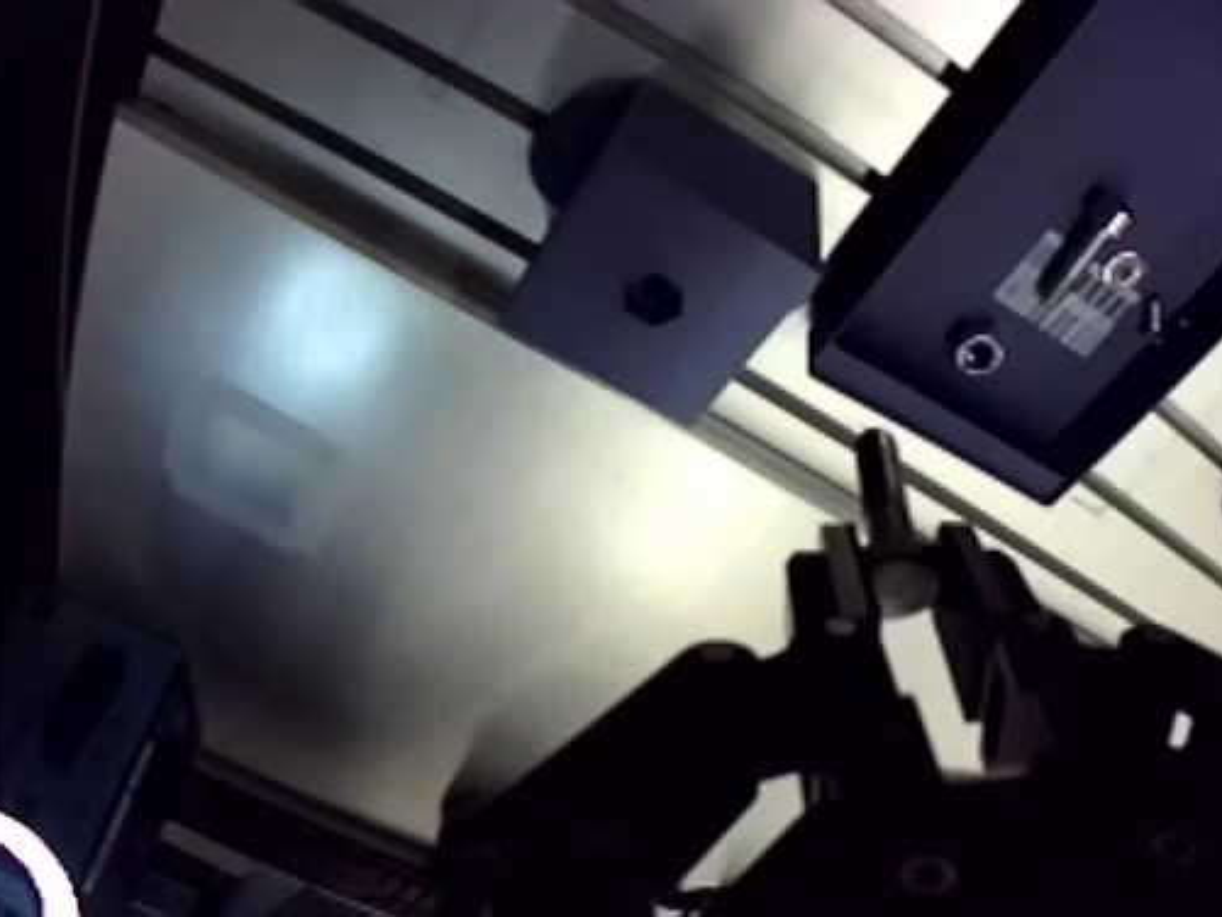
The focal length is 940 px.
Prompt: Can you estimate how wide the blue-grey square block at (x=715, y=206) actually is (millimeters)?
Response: 73mm

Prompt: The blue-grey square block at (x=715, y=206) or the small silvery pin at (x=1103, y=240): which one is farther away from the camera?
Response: the small silvery pin

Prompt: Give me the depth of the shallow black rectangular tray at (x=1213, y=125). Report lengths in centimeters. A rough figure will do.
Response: 29cm

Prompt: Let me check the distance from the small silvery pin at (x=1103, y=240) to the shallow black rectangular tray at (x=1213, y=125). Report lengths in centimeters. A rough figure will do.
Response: 6cm

